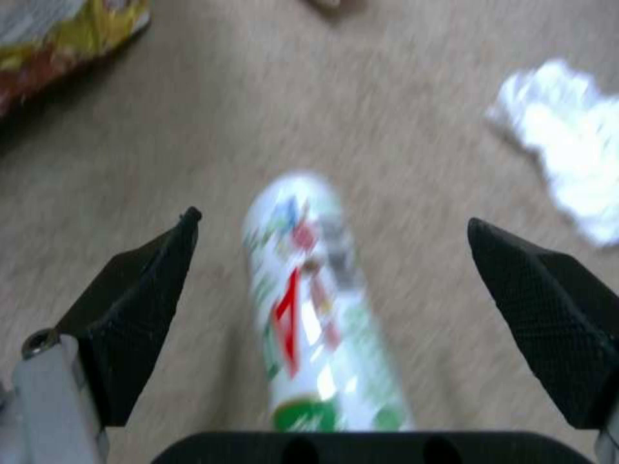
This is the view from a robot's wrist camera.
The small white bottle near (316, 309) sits 113 millimetres from the camera.
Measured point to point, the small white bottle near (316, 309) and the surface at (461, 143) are 173 millimetres apart.
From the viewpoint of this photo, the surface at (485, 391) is 157 millimetres away.
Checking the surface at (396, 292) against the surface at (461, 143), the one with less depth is the surface at (396, 292).
